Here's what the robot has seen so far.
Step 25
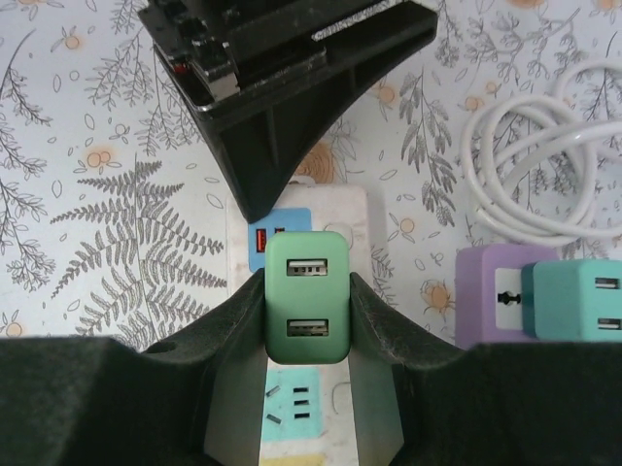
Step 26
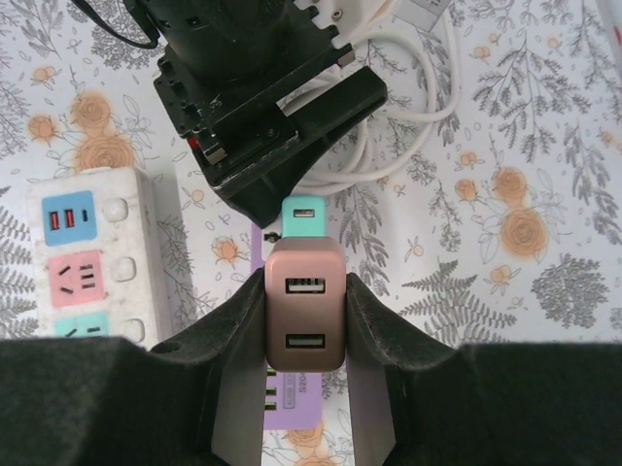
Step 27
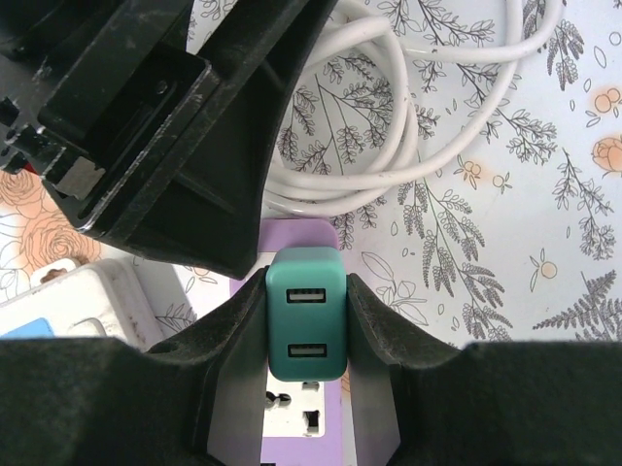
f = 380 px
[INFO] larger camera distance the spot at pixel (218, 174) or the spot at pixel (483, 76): the spot at pixel (483, 76)
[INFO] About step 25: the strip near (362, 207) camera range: 212 mm
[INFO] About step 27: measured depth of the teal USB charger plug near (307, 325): 114 mm
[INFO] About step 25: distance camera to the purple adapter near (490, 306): 211 mm
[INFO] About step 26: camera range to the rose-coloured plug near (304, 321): 93 mm
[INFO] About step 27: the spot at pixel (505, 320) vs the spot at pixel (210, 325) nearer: the spot at pixel (210, 325)
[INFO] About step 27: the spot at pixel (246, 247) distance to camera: 152 mm
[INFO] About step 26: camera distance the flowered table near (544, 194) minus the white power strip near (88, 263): 62 mm
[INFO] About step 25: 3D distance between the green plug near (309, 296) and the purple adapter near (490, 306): 139 mm
